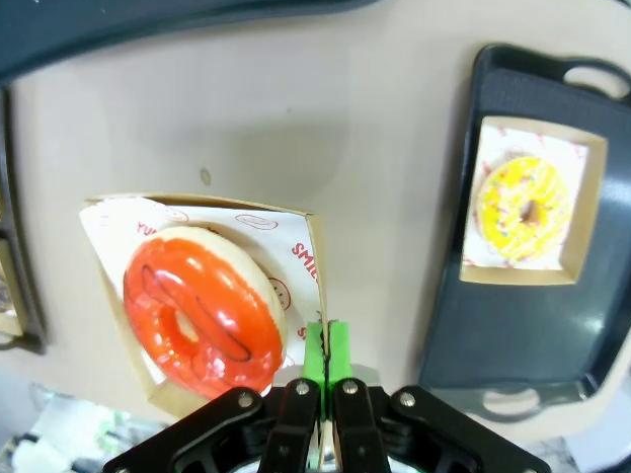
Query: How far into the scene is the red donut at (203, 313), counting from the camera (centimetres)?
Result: I'd say 13.3 centimetres.
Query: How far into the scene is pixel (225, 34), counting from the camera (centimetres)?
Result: I'd say 28.3 centimetres.
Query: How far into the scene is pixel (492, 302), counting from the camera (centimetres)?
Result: I'd say 34.7 centimetres.
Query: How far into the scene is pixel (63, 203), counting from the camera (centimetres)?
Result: I'd say 34.7 centimetres.
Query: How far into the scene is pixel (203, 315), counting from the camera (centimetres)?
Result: I'd say 13.3 centimetres.
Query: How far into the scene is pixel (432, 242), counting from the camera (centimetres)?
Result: I'd say 33.5 centimetres.
